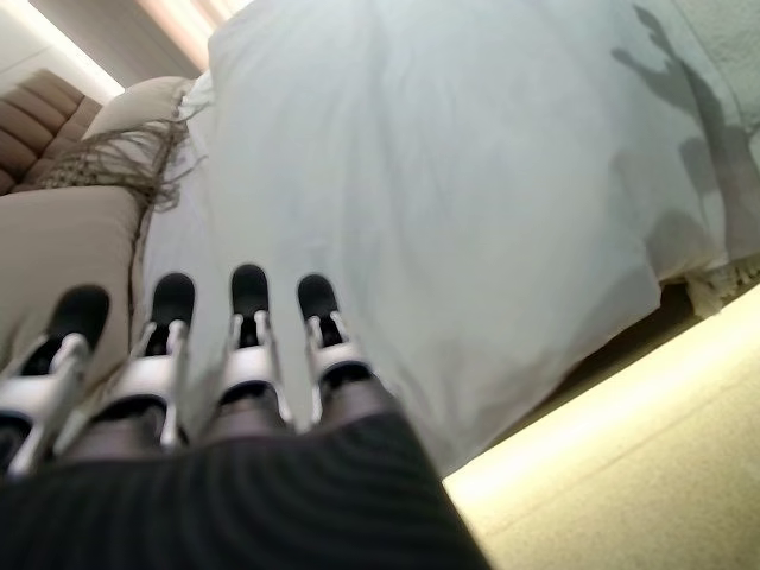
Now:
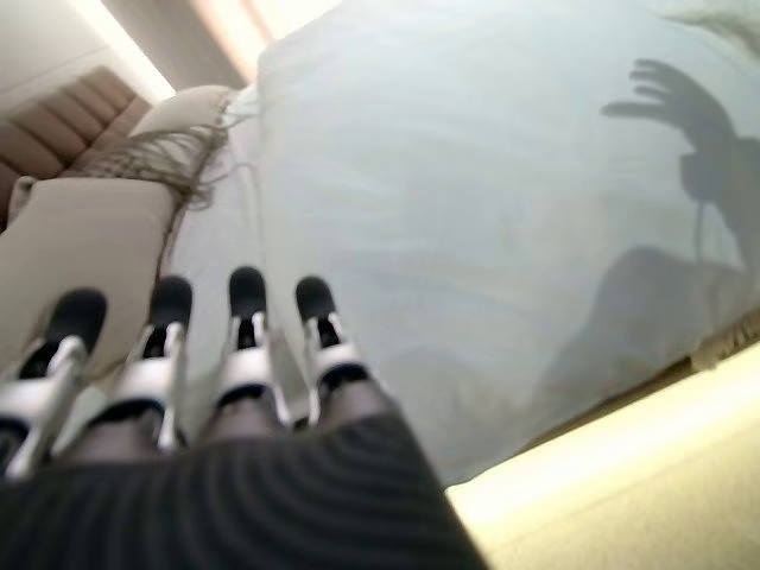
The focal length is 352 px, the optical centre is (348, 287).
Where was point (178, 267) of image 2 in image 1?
[151, 273]
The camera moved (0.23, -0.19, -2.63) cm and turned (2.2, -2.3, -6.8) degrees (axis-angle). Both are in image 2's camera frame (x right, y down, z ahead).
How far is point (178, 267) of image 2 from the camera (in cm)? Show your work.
Same point in image 1: (151, 273)
Lens distortion: small
Corrected for the turn = (151, 273) rotated by (-2.2, 2.3, 6.8) degrees = (172, 265)
Disparity in x = 172 - 178 = -6 px, too small to triangulate
Depth by eye ≈ 62.8 cm
